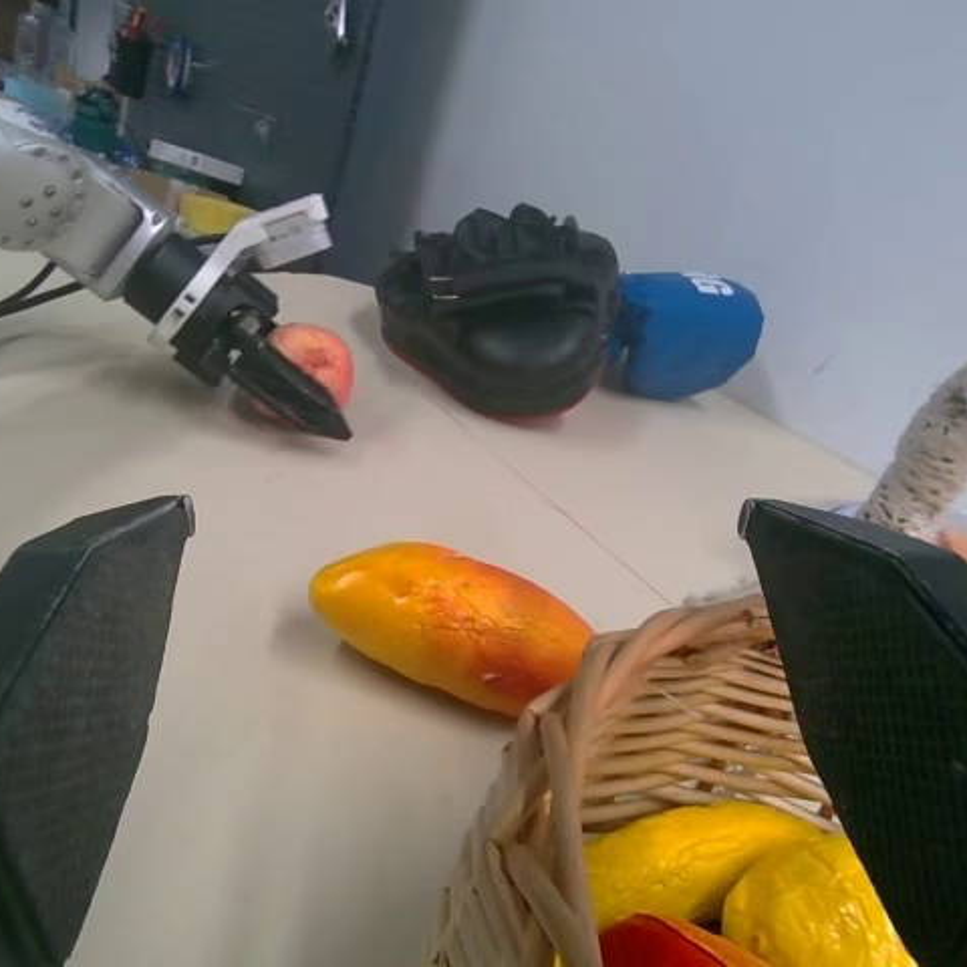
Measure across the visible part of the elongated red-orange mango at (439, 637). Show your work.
Real span ≈ 4.8 cm
Edges: (421, 681), (472, 558)
Span in pixels = sqrt((472 - 421)^2 + (681 - 558)^2) = 133 px
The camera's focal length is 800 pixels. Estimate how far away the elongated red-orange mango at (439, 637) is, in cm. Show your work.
Depth = focal length * real span / span in pixels = 800 * 4.8 / 133 = 28.9 cm
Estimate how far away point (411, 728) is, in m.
0.273
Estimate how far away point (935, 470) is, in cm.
19.0
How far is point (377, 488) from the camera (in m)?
0.429
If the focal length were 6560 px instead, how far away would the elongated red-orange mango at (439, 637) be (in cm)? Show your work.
Depth = focal length * real span / span in pixels = 6560 * 4.8 / 133 = 236.8 cm
